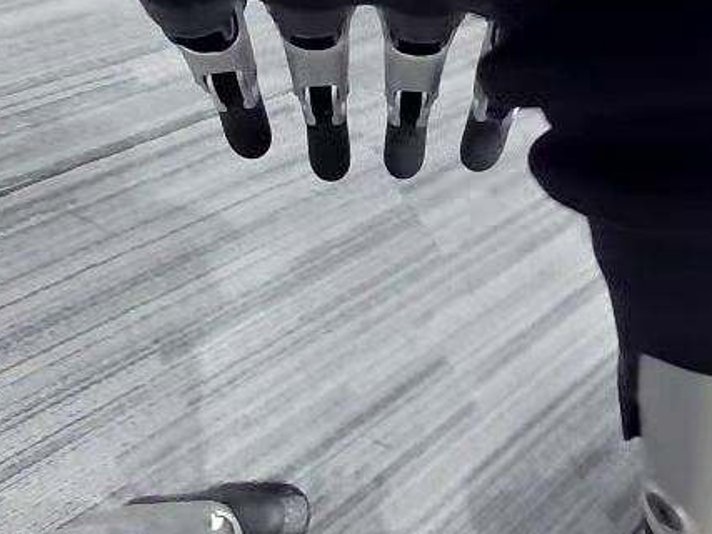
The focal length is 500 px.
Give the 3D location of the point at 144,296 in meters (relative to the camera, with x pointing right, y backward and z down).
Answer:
(-0.221, -0.579, 0.030)

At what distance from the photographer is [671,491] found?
9.0 centimetres

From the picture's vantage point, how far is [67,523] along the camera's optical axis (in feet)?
1.684

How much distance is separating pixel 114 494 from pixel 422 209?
1.496ft

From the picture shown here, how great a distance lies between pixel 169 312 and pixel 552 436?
18.89 inches

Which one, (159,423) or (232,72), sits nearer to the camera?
(232,72)

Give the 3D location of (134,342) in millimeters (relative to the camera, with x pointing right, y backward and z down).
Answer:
(-224, -564, 77)

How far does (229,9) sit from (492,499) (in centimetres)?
61.0

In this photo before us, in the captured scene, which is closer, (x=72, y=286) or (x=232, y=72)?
(x=232, y=72)

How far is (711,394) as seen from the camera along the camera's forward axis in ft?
0.217

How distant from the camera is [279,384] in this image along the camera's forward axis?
22.86 inches

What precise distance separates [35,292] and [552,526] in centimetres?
62.3

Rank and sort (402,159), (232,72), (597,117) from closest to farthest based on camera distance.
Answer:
(597,117) < (232,72) < (402,159)

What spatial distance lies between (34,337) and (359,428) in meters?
0.337

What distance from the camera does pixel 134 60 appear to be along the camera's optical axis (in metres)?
0.653

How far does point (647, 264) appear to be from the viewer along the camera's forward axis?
2.38 inches

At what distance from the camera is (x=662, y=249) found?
5.7 cm

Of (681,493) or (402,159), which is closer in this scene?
(681,493)

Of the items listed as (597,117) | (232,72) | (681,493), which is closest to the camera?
(597,117)

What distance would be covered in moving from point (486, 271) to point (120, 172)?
458mm

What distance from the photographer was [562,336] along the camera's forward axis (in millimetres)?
669

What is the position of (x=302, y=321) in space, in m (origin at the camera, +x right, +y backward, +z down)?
(-0.059, -0.605, 0.062)

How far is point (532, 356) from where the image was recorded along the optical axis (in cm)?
65.0
